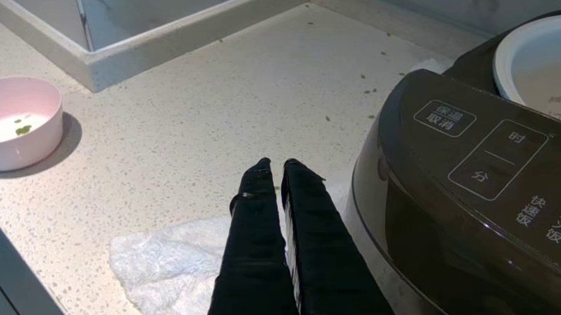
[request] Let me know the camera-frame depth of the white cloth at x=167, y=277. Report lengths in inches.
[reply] 13.1 inches
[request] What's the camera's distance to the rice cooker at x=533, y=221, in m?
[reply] 0.154 meters
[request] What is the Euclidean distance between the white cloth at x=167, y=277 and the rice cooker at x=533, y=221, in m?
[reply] 0.258 meters
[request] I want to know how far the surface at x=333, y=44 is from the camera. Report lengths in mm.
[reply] 664 millimeters
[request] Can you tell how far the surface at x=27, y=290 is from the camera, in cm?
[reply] 63.8 centimeters
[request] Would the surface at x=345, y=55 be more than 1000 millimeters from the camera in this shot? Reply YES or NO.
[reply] NO
